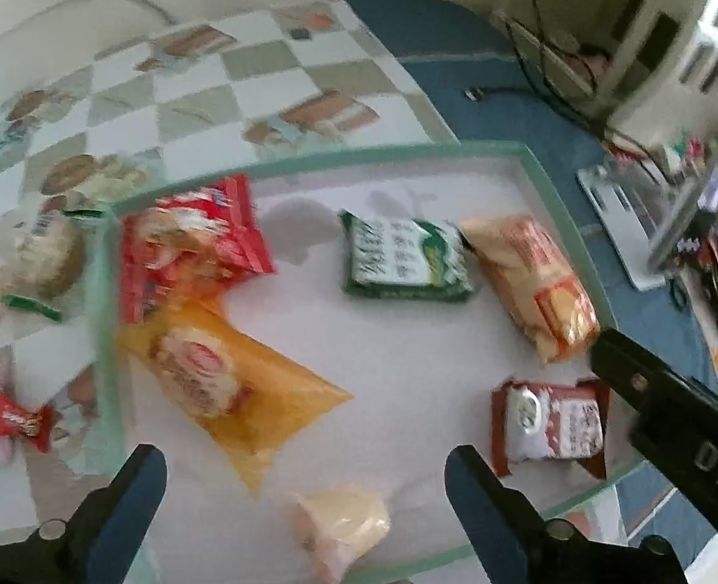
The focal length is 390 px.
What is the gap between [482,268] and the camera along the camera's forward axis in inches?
9.32

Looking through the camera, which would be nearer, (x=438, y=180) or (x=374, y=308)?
(x=374, y=308)

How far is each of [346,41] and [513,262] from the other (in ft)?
0.929

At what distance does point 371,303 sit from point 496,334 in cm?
7.8

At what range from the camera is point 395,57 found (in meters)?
0.334

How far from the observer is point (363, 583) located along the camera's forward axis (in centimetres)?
14.0

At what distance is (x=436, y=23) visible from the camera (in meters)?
0.384

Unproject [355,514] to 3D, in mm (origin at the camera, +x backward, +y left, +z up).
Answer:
(-150, -1, -95)

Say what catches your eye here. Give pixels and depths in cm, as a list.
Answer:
- small red candy (18, 419): 14.7 cm
- shallow green-rimmed tray (411, 373): 20.8 cm
- pale bun (343, 528): 14.1 cm

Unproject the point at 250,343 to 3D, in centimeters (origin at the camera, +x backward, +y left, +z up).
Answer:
(-16.2, 4.6, -2.2)

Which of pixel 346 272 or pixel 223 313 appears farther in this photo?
pixel 346 272

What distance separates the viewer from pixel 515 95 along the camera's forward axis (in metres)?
0.338

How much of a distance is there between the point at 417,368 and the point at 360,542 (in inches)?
3.83

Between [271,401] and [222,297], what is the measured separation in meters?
0.070

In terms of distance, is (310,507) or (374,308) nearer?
(310,507)

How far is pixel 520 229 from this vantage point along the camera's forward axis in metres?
0.216

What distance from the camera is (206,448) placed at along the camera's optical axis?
0.177 meters

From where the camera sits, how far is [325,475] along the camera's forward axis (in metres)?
0.181
